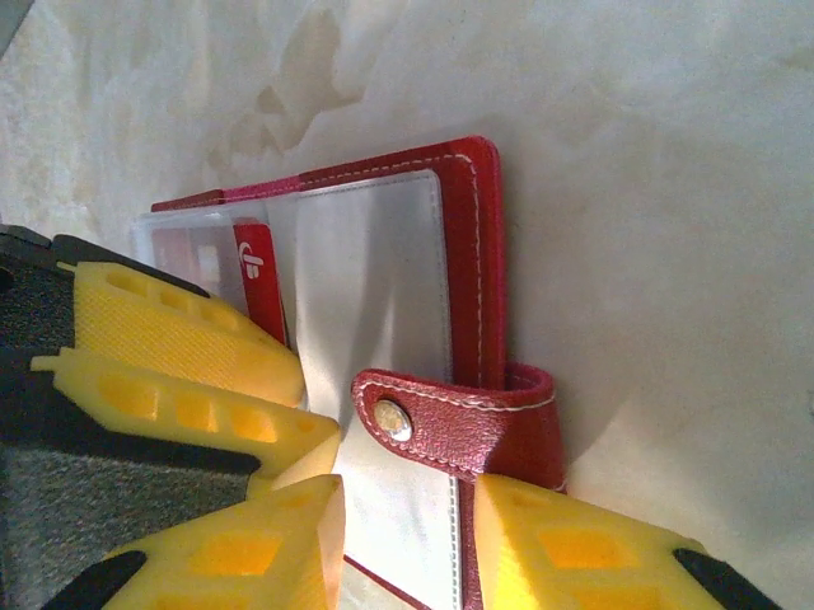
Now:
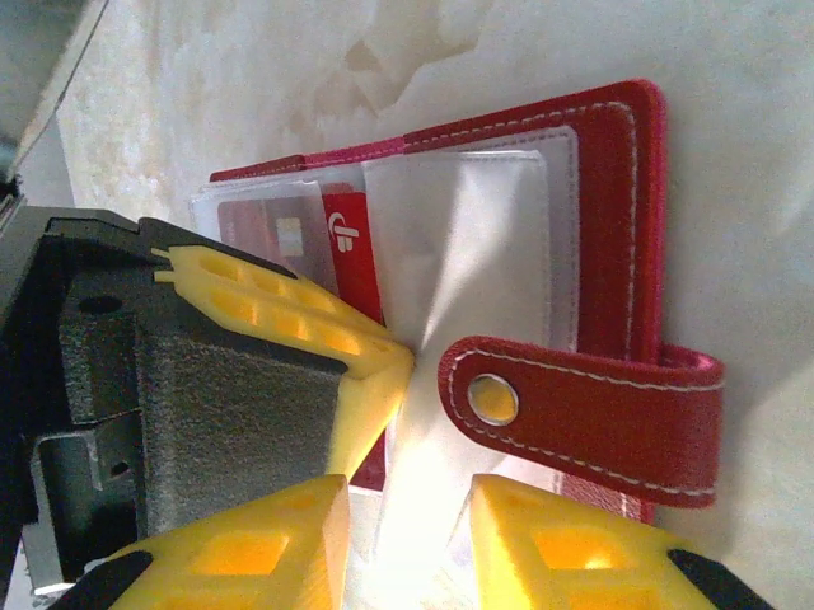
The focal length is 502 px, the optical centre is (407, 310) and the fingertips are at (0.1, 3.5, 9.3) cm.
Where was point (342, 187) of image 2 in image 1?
[250, 220]
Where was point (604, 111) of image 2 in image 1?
[454, 161]
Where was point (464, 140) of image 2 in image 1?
[349, 181]
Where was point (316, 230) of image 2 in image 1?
[229, 257]
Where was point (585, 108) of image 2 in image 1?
[439, 158]
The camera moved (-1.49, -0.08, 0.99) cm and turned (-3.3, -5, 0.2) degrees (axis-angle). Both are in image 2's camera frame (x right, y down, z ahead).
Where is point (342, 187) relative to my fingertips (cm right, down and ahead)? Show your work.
Match in image 1: (250, 220)
Lens distortion: small
Without the rotation = (250, 220) rotated by (3.3, 5, -0.2) degrees = (295, 193)
Parallax in x = 295 - 342 = -47 px
Pixels from centre = 295 - 407 = -112 px
Depth = (focal length * move right - pixels from centre * move ahead) / parallax = (502 * (-1.49) - (-112) * 0.99) / (-47) = (-747.98 - (-110.88)) / (-47) = -637.1 / (-47) = 13.6 cm
Right of the camera = (x - centre x) * depth / focal length = (342 - 407) * 13.6 / 502 = -1.8 cm
Down from the camera = (y - centre y) * depth / focal length = (187 - 310) * 13.6 / 502 = -3.3 cm
From the fingertips = (right, down, depth) - fingertips = (-1.8, -3.3, 13.6) - (0.1, 3.5, 9.3) = (-1.9, -6.8, 4.3) cm
Would the fingertips close on that exact spot? no
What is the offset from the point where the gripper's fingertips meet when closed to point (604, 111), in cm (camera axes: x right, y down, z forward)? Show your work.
Match in image 1: (454, 161)
Lens distortion: small
Without the rotation = (454, 161) rotated by (3.3, 5, -0.2) degrees = (499, 127)
Parallax in x = 499 - 604 = -105 px
Pixels from centre = 499 - 407 = 92 px
Depth = (focal length * move right - pixels from centre * move ahead) / parallax = (502 * (-1.49) - 92 * 0.99) / (-105) = (-747.98 - 91.08) / (-105) = -839.06 / (-105) = 8.0 cm
Right of the camera = (x - centre x) * depth / focal length = (604 - 407) * 8.0 / 502 = 3.1 cm
Down from the camera = (y - centre y) * depth / focal length = (111 - 310) * 8.0 / 502 = -3.2 cm
From the fingertips = (right, down, depth) - fingertips = (3.1, -3.2, 8.0) - (0.1, 3.5, 9.3) = (3.0, -6.7, -1.3) cm
Would the fingertips close on that exact spot? no
